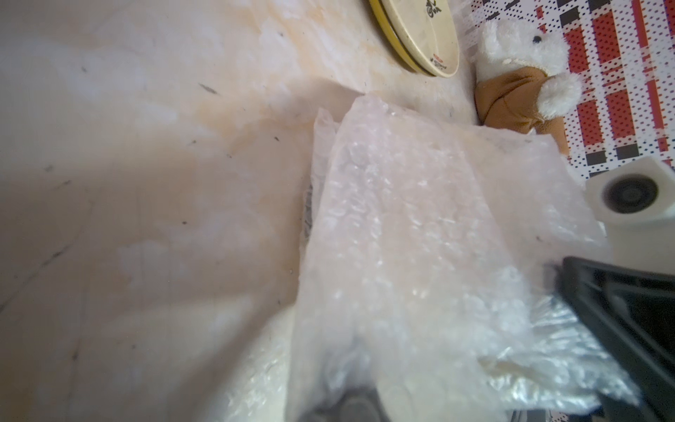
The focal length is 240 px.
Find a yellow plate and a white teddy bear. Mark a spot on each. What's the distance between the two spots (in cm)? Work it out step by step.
Yellow plate: at (423, 24), depth ≈ 24.4 cm
White teddy bear: at (528, 91), depth ≈ 30.3 cm
Gap in the image plane ≈ 16.0 cm
Depth gap = 30.3 - 24.4 = 5.9 cm
Distance = √(gap in the image plane² + depth gap²) = √(16.0² + 5.9²) = 17.1 cm
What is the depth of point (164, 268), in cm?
8.4
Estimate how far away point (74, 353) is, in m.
0.067
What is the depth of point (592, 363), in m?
0.088
